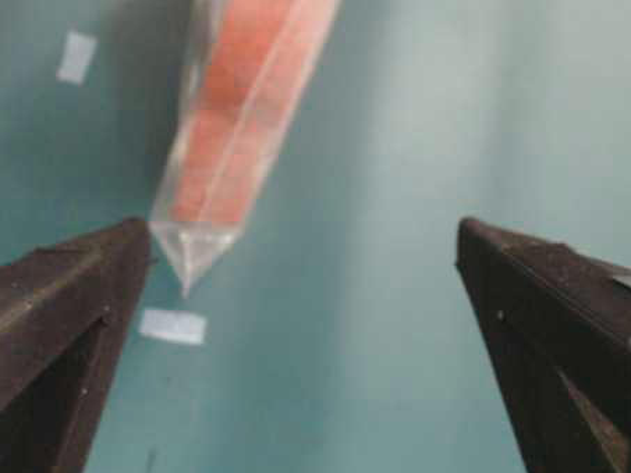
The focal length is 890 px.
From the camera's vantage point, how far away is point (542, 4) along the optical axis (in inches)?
11.89

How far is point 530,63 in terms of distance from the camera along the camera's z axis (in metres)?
0.29

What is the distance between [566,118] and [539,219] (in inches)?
1.58

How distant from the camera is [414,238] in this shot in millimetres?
251

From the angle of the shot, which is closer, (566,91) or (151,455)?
(151,455)

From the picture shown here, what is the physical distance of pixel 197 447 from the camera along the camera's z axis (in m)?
0.21

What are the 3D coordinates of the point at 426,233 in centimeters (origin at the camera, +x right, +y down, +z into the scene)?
(3.2, -0.1, 25.3)

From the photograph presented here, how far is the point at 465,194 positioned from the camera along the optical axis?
26.2 centimetres

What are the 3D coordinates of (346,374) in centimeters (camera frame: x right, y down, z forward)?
(0.8, 3.6, 23.0)

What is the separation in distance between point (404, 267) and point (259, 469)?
0.224ft

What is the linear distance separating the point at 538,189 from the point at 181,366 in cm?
12.1

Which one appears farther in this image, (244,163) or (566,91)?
(566,91)

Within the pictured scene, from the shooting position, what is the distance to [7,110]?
0.770ft

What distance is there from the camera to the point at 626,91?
0.29 meters

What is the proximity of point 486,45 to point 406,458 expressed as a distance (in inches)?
5.46

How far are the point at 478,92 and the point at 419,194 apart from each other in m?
0.04

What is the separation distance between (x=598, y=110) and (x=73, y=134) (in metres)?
0.17

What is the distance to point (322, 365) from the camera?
229mm

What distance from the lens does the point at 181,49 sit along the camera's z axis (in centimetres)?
25.7

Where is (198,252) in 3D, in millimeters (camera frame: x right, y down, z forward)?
(-30, 4, 232)
